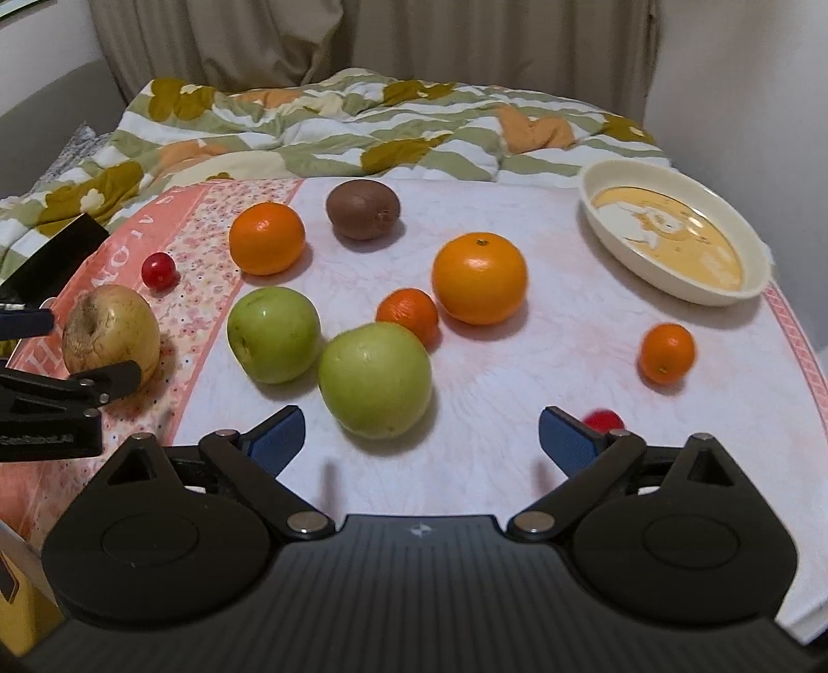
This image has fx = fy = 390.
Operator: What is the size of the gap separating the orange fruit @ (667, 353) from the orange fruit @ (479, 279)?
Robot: 76 mm
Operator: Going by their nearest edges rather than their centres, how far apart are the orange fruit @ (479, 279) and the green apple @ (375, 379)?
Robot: 44 mm
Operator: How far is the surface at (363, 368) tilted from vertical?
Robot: 66 deg
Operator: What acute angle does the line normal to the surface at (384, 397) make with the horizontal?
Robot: 47 deg
